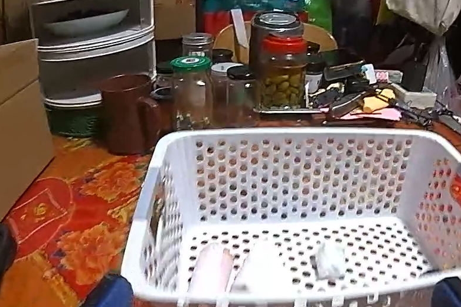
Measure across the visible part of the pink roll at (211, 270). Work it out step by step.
True size ≈ 3.4 cm
Edges: (195, 266), (229, 276)
Apparent size = sqrt((229 - 195)^2 + (276 - 266)^2) = 35 px
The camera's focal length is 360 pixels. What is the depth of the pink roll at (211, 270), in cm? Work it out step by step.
Distance = focal length * true size / apparent size = 360 * 3.4 / 35 = 35.0 cm
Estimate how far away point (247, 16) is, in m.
1.062
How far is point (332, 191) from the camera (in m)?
0.413
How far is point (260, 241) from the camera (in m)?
0.370
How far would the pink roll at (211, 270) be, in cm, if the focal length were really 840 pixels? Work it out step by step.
Distance = focal length * true size / apparent size = 840 * 3.4 / 35 = 81.6 cm
